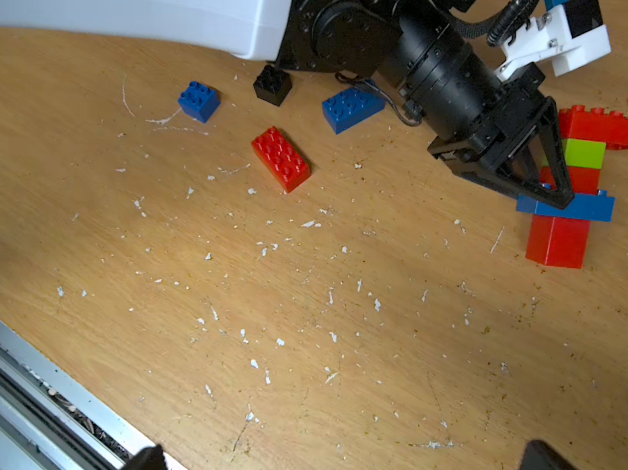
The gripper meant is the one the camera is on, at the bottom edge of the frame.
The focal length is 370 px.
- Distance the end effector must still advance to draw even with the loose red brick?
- 32.3 centimeters
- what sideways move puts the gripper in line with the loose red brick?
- left by 5.8 centimeters
